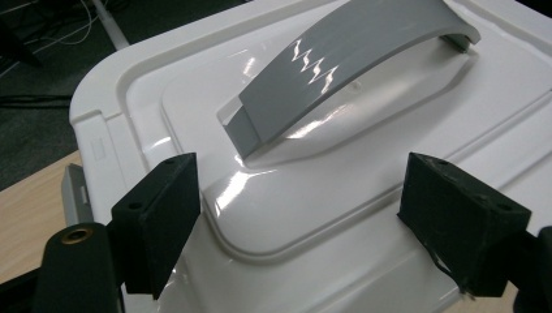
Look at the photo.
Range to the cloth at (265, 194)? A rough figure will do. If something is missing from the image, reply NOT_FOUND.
NOT_FOUND

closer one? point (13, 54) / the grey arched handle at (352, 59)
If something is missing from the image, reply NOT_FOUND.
Looks like the grey arched handle at (352, 59).

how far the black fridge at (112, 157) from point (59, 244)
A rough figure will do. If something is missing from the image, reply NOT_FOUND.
NOT_FOUND

